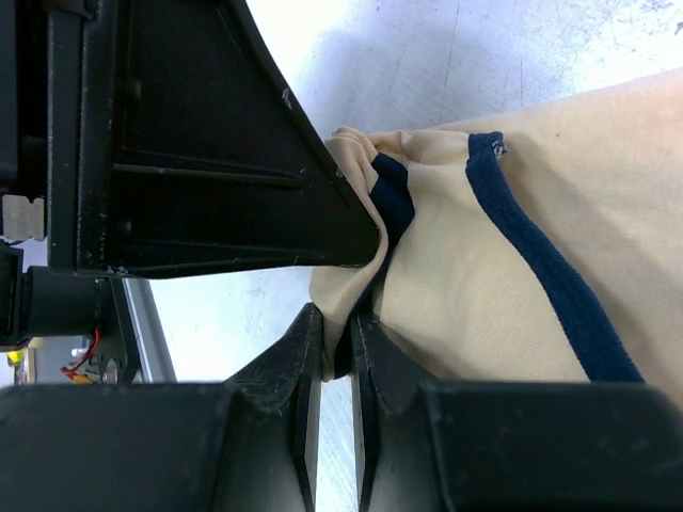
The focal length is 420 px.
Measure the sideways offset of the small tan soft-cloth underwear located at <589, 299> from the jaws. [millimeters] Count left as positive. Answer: -54
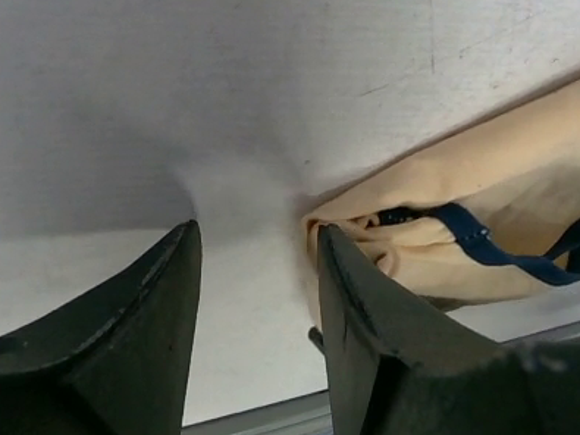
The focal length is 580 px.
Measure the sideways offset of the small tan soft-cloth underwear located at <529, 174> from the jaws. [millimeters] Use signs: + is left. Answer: -83
